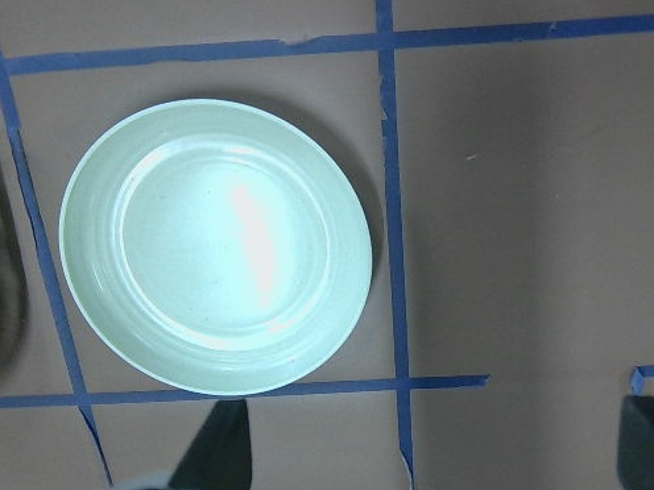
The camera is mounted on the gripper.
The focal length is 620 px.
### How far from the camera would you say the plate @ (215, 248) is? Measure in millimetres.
408

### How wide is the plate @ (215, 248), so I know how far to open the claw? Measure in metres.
0.196

